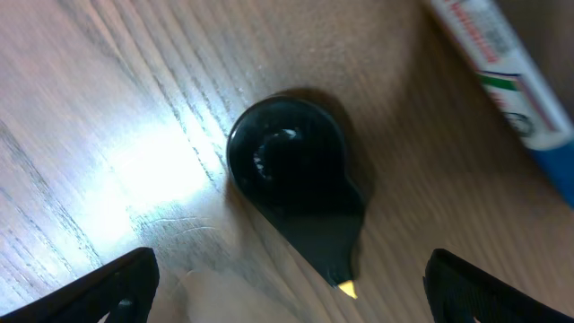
Looking through the camera, the point at <180, 88> is about 12 cm away.
From the look of it, the point at <557, 58> is 12 cm from the camera.
From where the picture was taken, the point at <169, 109> is about 13 cm away.
The scene depth at the point at <426, 217> is 13 cm.
The distance from the camera to the point at <262, 257> comes out to 14 cm.
The distance of the point at <262, 257> from the point at <169, 109> is about 8 cm.
The scene depth at the point at <423, 301> is 15 cm.
The straight-line distance between the point at <11, 248> and the point at <557, 58> is 26 cm.
